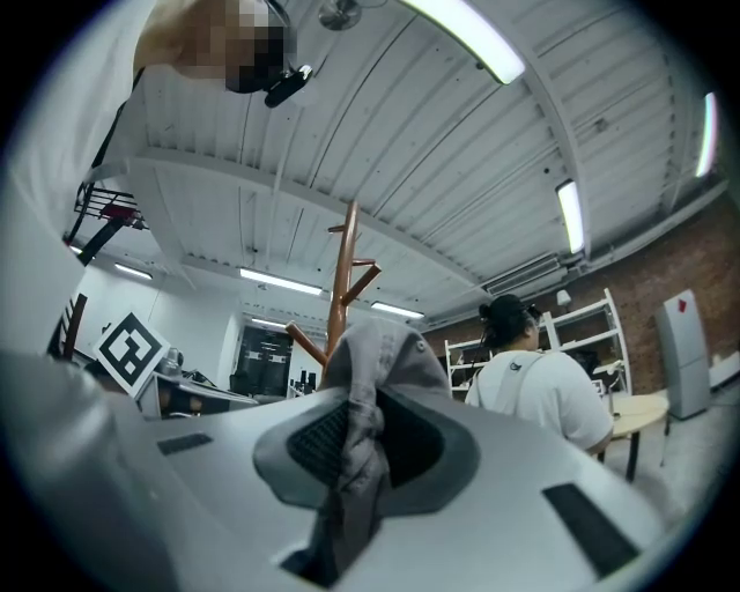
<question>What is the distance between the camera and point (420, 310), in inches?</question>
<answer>160 in</answer>
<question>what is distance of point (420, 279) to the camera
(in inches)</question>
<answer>114 in</answer>
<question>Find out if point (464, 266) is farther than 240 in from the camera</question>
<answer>No</answer>
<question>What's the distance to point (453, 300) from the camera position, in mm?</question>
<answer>3422 mm</answer>
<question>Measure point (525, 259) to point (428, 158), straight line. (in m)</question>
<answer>2.29 m</answer>
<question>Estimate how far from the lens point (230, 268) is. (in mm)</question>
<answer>2659 mm</answer>
